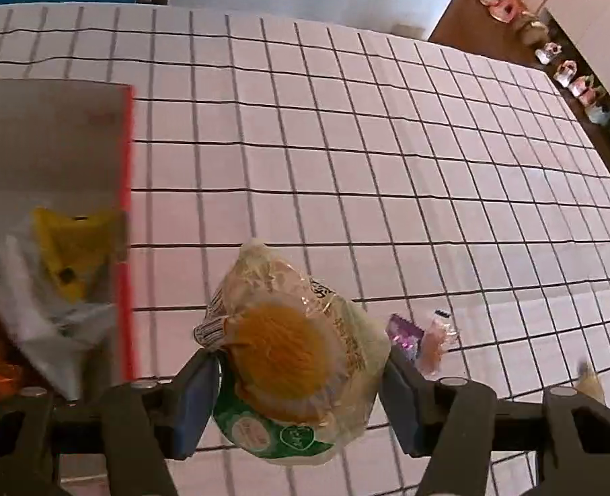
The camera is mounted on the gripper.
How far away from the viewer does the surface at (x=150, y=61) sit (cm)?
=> 40.9 centimetres
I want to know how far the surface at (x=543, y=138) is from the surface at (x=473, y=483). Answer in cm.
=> 56.7 centimetres
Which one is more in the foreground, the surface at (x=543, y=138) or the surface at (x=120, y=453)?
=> the surface at (x=120, y=453)
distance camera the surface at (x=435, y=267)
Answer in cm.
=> 39.4 centimetres
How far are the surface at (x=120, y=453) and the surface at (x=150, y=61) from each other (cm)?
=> 40.4 centimetres
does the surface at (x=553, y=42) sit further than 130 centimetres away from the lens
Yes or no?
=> yes
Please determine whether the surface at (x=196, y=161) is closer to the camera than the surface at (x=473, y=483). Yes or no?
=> no
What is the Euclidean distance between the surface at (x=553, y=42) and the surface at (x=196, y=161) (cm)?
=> 244.2 centimetres
